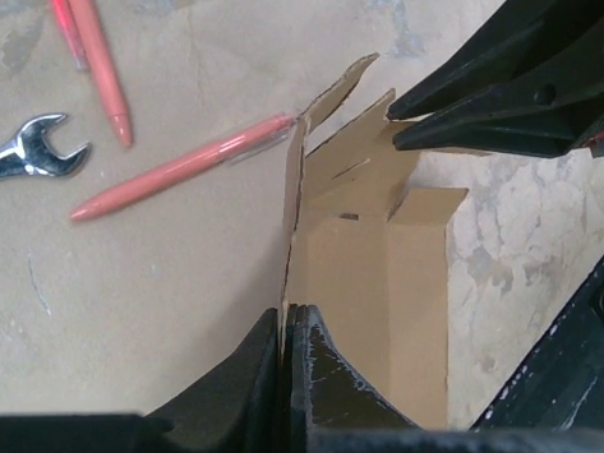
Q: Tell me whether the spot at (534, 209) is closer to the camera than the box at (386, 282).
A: No
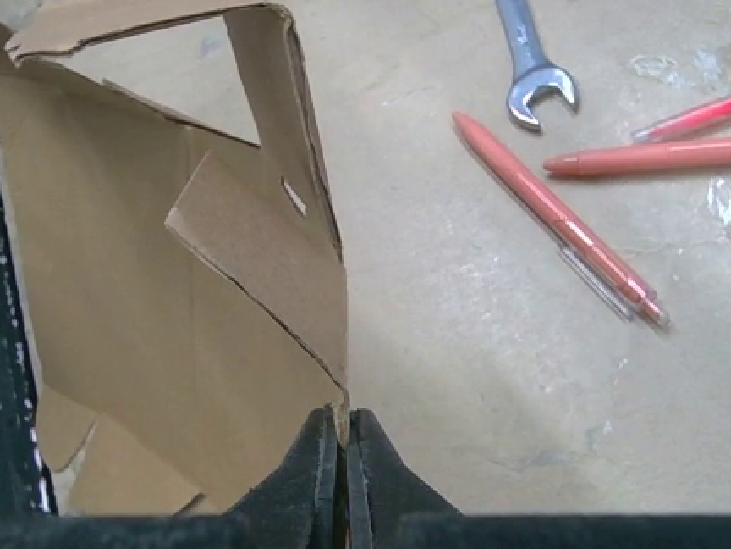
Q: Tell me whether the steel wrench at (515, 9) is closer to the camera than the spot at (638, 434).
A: No
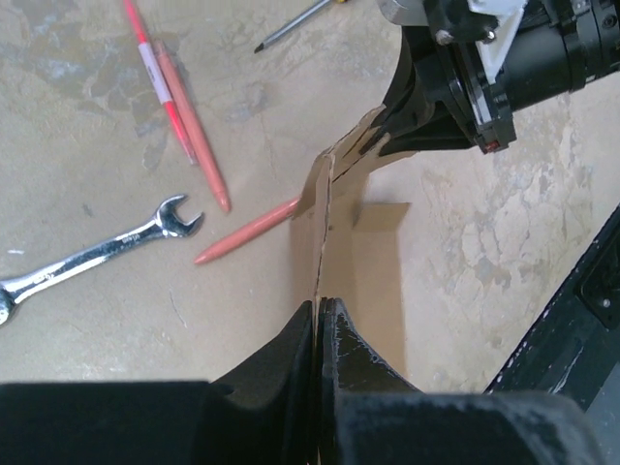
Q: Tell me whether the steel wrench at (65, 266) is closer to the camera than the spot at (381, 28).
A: Yes
